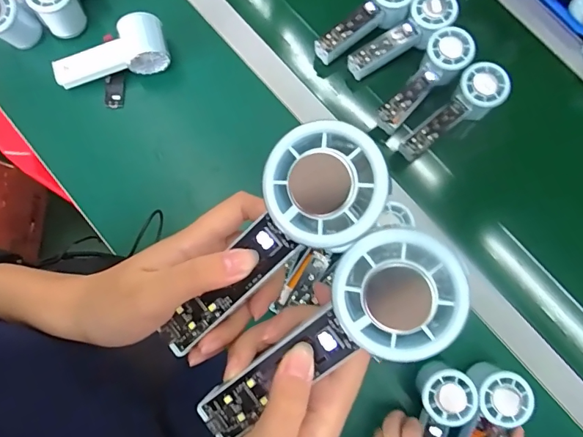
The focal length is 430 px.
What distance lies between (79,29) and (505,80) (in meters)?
0.57

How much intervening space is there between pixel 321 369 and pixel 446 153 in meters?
0.68

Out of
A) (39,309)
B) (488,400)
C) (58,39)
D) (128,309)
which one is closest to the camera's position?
(128,309)

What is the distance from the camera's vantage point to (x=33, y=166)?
797 mm

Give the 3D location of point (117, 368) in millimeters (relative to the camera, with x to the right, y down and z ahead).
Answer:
(-109, 94, 267)

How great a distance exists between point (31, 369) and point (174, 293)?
0.09 meters

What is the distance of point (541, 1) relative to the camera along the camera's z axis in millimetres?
614

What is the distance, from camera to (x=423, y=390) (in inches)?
18.29

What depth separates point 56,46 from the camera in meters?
0.59

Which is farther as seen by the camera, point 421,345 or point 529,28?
point 529,28

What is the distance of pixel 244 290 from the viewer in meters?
0.23

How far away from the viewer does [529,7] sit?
638 mm

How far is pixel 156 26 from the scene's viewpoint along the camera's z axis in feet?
1.83

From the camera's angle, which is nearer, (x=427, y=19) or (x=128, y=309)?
(x=128, y=309)

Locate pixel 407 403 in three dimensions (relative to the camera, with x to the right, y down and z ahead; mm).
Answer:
(137, 219, 505)

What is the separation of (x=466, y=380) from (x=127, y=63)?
1.850ft

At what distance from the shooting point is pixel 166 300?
21.3 centimetres

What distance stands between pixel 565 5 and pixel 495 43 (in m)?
0.11

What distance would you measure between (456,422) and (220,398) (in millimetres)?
332

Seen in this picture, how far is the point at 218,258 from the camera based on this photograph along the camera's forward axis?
0.714ft

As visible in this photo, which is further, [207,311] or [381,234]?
[207,311]

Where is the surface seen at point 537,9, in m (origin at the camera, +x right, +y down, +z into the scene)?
(0.364, -0.309, 0.633)

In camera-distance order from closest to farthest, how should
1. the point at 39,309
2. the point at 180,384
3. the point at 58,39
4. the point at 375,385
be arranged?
the point at 39,309
the point at 180,384
the point at 375,385
the point at 58,39
